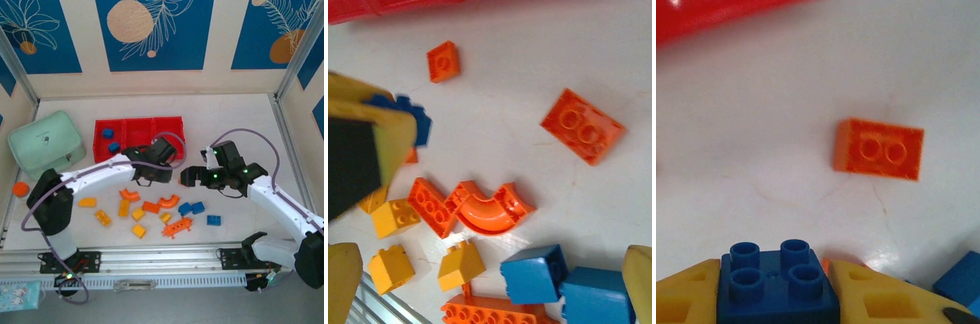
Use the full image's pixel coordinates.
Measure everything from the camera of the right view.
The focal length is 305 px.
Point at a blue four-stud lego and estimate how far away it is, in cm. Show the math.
Pixel: (777, 289)
Edges: (718, 295), (835, 295)
Apparent size = 835 - 718 = 117 px
Physical size ≈ 2.9 cm
Depth = focal length · physical size / apparent size = 305 · 2.9 / 117 = 7.6 cm
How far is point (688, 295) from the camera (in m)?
0.07
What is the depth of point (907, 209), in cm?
20.4
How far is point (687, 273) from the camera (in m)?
0.08
